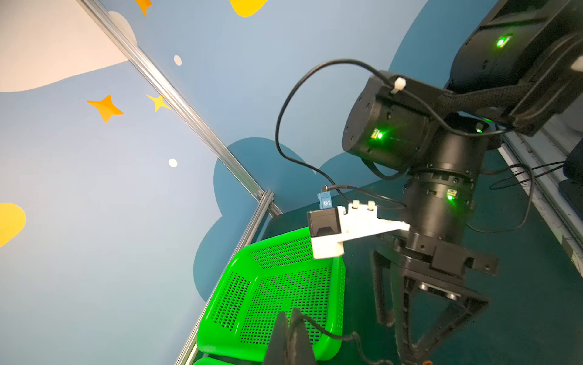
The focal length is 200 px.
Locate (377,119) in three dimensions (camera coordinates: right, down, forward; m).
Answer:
(0.073, -0.059, 0.165)

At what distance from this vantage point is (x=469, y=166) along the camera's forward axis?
0.551 ft

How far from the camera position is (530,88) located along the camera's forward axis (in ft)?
0.464

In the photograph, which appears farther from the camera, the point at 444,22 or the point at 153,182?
the point at 153,182

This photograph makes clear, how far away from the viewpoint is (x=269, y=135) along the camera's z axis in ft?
2.200

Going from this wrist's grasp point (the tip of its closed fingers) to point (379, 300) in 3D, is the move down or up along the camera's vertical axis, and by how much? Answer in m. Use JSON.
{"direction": "down", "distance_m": 0.055}

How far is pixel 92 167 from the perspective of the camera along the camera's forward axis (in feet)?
1.572

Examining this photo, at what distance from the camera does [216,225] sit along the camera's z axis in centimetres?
68.5

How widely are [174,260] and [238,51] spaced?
0.557m

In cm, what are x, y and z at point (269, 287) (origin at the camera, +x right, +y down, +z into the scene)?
(-5.0, 23.3, 57.2)

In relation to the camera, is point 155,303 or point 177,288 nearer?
point 155,303

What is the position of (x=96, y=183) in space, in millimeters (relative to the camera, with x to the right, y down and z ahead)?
(-449, -34, 478)

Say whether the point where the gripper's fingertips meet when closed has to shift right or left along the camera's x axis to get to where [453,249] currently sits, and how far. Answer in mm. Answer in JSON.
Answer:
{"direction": "right", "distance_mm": 126}

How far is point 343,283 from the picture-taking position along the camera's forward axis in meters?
0.420

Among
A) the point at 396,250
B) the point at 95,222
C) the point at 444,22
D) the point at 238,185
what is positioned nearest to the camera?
the point at 396,250

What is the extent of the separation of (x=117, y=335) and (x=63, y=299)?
0.417ft

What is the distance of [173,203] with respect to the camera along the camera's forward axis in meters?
0.599

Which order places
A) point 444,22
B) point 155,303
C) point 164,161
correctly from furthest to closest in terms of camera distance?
point 164,161
point 155,303
point 444,22

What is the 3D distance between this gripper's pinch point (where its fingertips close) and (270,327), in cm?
44.9

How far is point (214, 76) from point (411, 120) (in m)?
0.604

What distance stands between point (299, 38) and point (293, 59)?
0.141ft

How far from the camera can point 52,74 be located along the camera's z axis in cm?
46.5

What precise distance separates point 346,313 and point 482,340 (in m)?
0.196

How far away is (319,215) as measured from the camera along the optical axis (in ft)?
0.627

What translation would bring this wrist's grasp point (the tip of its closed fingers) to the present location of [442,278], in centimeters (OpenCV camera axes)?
(11.9, 0.7, 6.1)

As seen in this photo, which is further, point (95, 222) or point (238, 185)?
point (238, 185)

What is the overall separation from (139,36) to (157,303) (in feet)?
2.277
